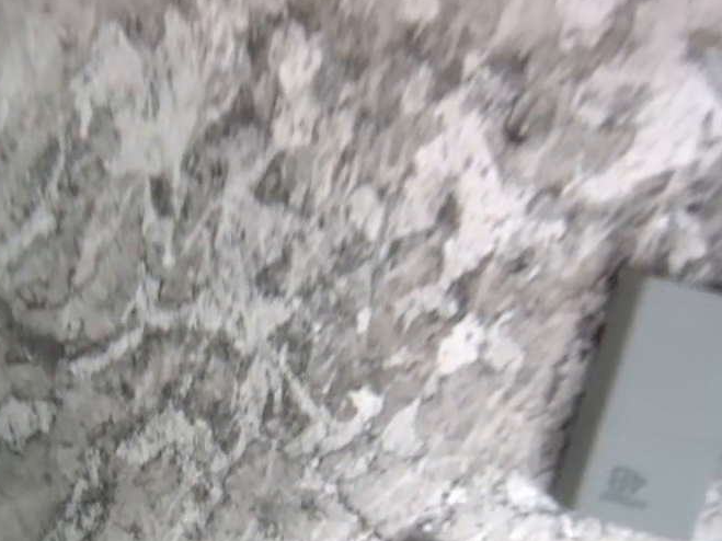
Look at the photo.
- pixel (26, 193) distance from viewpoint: 0.137 metres
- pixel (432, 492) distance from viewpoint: 0.154 metres
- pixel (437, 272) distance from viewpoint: 0.155 metres
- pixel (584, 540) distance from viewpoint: 0.162 metres
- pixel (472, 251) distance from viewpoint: 0.157 metres
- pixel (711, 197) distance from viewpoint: 0.168 metres
